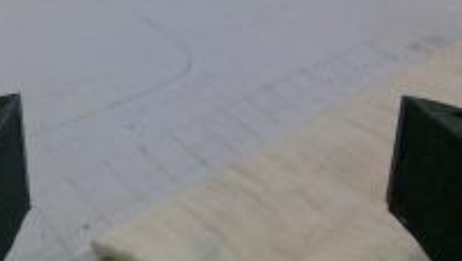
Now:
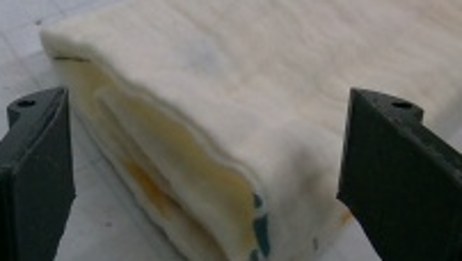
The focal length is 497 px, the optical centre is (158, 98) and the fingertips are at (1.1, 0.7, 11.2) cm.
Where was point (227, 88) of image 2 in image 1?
out of view
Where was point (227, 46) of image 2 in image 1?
[228, 240]
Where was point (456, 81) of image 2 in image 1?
[405, 248]
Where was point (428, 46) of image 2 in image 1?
[381, 222]
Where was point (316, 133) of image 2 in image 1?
out of view
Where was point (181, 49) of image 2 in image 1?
[194, 246]
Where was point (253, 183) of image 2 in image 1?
out of view
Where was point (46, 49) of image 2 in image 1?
[95, 252]
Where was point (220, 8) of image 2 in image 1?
[220, 208]
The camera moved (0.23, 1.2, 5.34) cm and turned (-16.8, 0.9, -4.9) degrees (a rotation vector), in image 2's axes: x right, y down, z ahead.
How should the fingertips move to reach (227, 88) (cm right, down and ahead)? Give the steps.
In image 1: out of view, so can't triangulate
Estimated depth ≈ 10.9 cm
Right of the camera = (x - centre x) · depth / focal length = (227 - 158) · 10.9 / 497 = 1.5 cm
Down from the camera = (y - centre y) · depth / focal length = (88 - 98) · 10.9 / 497 = -0.2 cm
From the fingertips = (right, down, depth) - fingertips = (1.5, -0.2, 10.9) - (1.1, 0.7, 11.2) = (0.4, -0.9, -0.3) cm
Is that point where the fingertips would close? yes
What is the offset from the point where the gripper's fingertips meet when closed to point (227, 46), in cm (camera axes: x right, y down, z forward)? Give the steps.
In image 1: (228, 240)
Lens distortion: small
Corrected for the turn = (228, 240) rotated by (16.8, -0.9, 4.9) degrees = (212, 95)
Parallax in y = 95 - 46 = 49 px
Pixels from centre = 95 - 98 = -3 px
Depth = (focal length · move down - pixels from centre · move ahead) / parallax = (497 · 1.2 - (-3) · 5.34) / 49 = (596.4 - (-16.02)) / 49 = 612.42 / 49 = 12.5 cm
Right of the camera = (x - centre x) · depth / focal length = (227 - 158) · 12.5 / 497 = 1.7 cm
Down from the camera = (y - centre y) · depth / focal length = (46 - 98) · 12.5 / 497 = -1.3 cm
From the fingertips = (right, down, depth) - fingertips = (1.7, -1.3, 12.5) - (1.1, 0.7, 11.2) = (0.6, -2.0, 1.3) cm
Is that point where the fingertips would close? no
